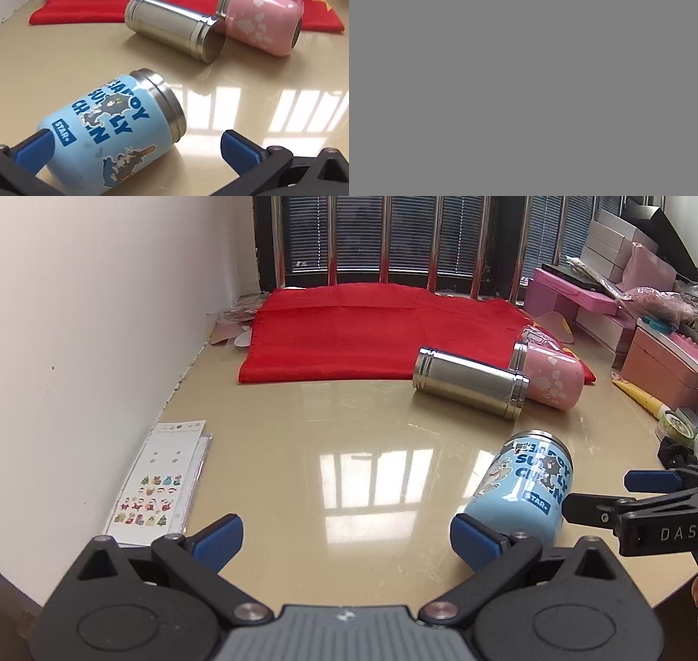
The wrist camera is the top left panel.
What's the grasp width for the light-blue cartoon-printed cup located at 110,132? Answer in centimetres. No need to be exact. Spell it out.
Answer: eight centimetres
